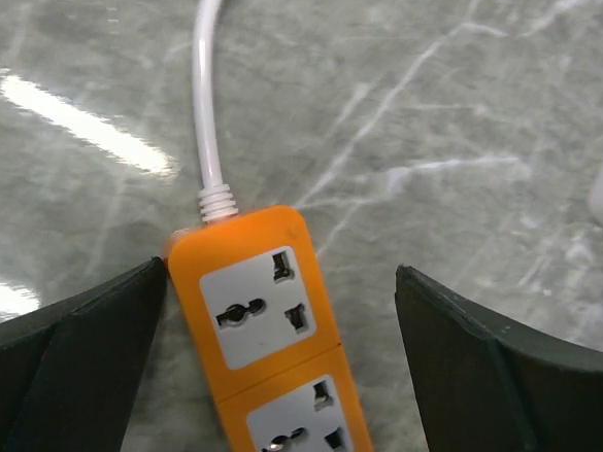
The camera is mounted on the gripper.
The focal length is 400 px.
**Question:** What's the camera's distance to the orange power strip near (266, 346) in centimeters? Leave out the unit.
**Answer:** 13.6

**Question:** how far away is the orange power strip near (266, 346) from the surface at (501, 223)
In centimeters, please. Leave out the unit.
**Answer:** 15.2

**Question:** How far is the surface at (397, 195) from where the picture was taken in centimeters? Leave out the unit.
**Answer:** 19.4

